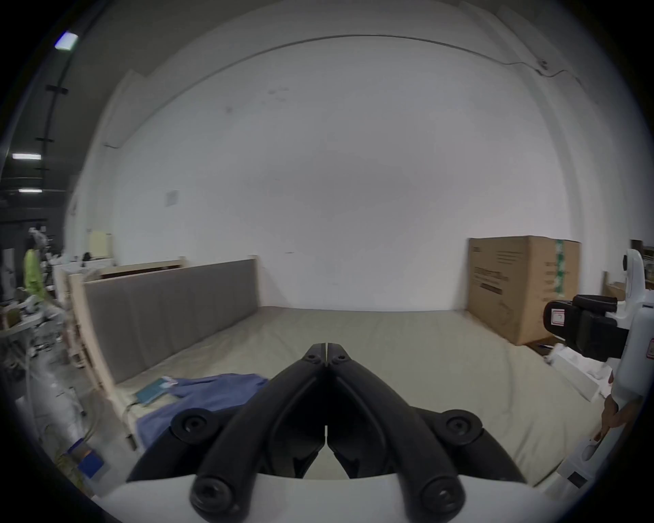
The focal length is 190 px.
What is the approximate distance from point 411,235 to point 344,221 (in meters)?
0.458

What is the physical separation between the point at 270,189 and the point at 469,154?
153.6cm

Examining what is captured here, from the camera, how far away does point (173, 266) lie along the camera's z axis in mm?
1415

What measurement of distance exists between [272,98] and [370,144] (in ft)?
3.328

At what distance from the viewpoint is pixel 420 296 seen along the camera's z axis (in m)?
1.211

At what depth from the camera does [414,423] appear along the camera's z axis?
0.145 feet

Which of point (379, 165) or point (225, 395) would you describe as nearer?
point (225, 395)

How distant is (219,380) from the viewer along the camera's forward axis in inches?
19.28

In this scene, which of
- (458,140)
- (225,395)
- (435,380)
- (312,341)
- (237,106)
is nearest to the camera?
(225,395)

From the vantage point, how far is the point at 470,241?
108.9cm

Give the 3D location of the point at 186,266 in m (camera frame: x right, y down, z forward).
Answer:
(-1.377, 0.040, 1.574)

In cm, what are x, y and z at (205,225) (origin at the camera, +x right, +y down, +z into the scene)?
(-107.8, -32.4, 148.6)

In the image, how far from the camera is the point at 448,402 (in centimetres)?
37.9

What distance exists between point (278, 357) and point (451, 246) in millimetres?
1235

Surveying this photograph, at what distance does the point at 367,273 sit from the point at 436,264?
48.1 centimetres

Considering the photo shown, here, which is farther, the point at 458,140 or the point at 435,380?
the point at 458,140

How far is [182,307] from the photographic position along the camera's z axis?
0.681 metres

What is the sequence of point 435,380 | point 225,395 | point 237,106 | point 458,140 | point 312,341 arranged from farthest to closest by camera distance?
1. point 237,106
2. point 458,140
3. point 312,341
4. point 435,380
5. point 225,395

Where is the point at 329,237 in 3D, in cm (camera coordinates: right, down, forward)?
(1.7, -16.8, 129.7)

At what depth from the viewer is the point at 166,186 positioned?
1574 millimetres

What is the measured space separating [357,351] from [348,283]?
0.605m

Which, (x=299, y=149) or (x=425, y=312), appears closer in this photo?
(x=425, y=312)

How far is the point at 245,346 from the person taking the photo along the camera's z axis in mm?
763
